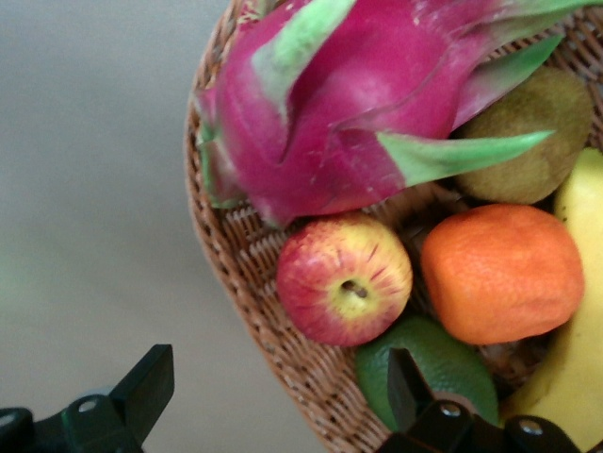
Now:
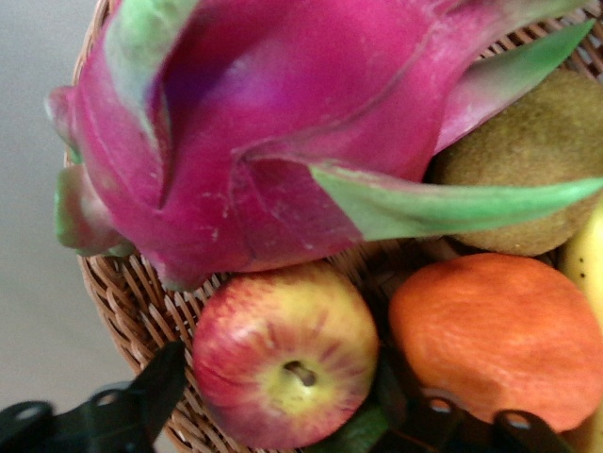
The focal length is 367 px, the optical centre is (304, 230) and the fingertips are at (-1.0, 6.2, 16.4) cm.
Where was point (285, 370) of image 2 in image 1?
[343, 288]
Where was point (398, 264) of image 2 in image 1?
[425, 220]
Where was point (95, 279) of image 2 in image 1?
[203, 229]
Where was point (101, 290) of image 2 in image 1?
[207, 237]
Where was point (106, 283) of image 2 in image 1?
[213, 232]
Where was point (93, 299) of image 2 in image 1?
[202, 245]
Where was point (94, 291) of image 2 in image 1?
[202, 238]
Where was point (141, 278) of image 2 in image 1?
[235, 230]
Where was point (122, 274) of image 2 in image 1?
[222, 225]
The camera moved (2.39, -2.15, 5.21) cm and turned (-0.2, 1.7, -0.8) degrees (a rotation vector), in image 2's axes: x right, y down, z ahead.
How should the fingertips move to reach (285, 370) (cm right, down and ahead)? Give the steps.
Match in image 1: (343, 288)
Lens distortion: small
With the camera's turn undone = (343, 288) rotated by (0.2, -1.7, 0.8) degrees = (331, 287)
Shift in y = 287 - 370 = -83 px
Pixels from centre = 287 - 230 = 57 px
Depth = (focal length × move down - pixels from centre × move ahead) / shift = (367 × (-2.15) - 57 × 5.21) / (-83) = (-789.05 - 296.97) / (-83) = -1086.02 / (-83) = 13.1 cm
Right of the camera = (x - centre x) × depth / focal length = (285 - 304) × 13.1 / 367 = -0.7 cm
Down from the camera = (y - centre y) × depth / focal length = (370 - 230) × 13.1 / 367 = 5.0 cm
Offset = (right, down, depth) - fingertips = (-0.7, 5.0, 13.1) - (-1.0, 6.2, 16.4) = (0.3, -1.2, -3.3) cm
Would the fingertips close on that exact spot? maybe
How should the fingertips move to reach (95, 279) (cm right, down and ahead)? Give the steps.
Match in image 1: (203, 229)
Lens distortion: small
With the camera's turn undone = (203, 229) rotated by (0.2, -1.7, 0.8) degrees = (191, 226)
Shift in x = 191 - 95 = 96 px
Pixels from centre = 191 - 304 = -113 px
Depth = (focal length × move right - pixels from centre × move ahead) / shift = (367 × 2.39 - (-113) × 5.21) / 96 = (877.13 - (-588.73)) / 96 = 1465.86 / 96 = 15.3 cm
Right of the camera = (x - centre x) × depth / focal length = (95 - 304) × 15.3 / 367 = -8.7 cm
Down from the camera = (y - centre y) × depth / focal length = (279 - 230) × 15.3 / 367 = 2.0 cm
Offset = (right, down, depth) - fingertips = (-8.7, 2.0, 15.3) - (-1.0, 6.2, 16.4) = (-7.7, -4.2, -1.1) cm
Would the fingertips close on that exact spot? no
